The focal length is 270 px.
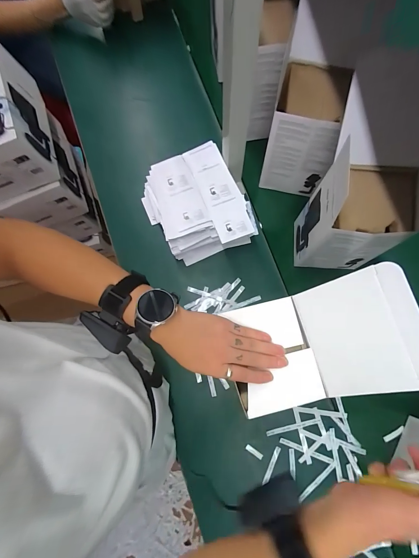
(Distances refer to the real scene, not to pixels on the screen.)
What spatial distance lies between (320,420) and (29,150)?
807 mm

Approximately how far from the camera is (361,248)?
460 mm

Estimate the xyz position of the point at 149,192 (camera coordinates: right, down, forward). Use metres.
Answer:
(-0.129, -0.191, 0.636)

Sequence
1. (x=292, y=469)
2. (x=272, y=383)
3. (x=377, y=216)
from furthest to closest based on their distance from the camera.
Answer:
1. (x=292, y=469)
2. (x=377, y=216)
3. (x=272, y=383)

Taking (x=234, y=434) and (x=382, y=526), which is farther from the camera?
(x=234, y=434)

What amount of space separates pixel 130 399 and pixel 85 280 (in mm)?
165

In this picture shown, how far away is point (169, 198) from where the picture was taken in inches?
23.79

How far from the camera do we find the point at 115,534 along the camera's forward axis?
1.098m

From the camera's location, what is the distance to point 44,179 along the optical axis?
632 millimetres

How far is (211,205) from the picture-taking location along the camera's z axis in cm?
58.8

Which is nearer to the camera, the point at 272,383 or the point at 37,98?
the point at 272,383

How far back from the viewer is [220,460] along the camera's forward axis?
0.516 metres

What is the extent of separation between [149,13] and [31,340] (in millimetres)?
917

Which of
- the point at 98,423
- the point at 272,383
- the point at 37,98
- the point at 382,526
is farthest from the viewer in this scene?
the point at 37,98

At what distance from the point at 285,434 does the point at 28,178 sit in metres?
0.773

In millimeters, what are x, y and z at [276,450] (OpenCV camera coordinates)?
(143, 364, 522)

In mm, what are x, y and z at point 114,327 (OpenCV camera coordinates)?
(-121, 67, 358)

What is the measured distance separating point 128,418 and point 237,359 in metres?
0.156

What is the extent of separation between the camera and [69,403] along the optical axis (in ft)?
0.959

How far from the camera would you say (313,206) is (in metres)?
0.508

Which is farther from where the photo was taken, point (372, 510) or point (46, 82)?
point (46, 82)

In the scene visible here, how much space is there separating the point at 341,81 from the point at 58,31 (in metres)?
0.780

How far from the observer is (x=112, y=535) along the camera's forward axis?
111.0 centimetres
